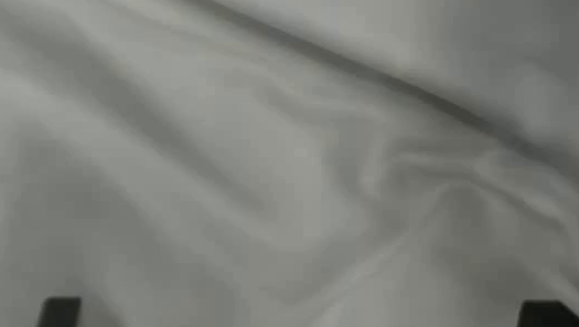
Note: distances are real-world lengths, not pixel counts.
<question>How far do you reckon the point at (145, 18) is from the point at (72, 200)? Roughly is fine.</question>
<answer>6 cm.</answer>
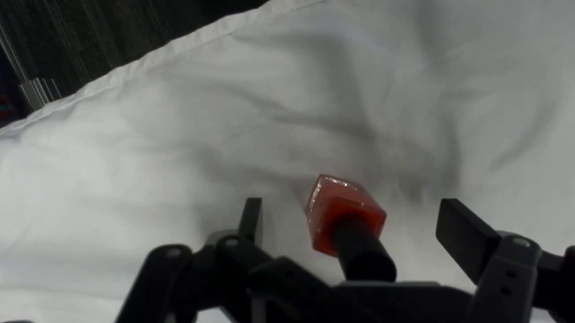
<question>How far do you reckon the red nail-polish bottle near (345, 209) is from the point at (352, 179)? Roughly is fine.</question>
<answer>4 cm.</answer>
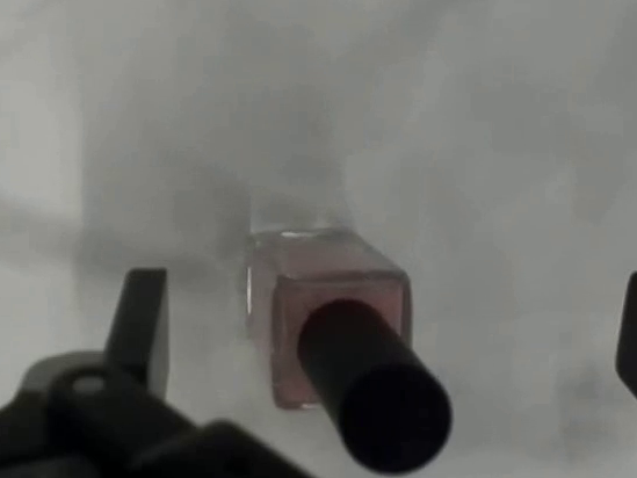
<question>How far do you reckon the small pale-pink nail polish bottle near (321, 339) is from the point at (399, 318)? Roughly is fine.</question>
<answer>2 cm.</answer>
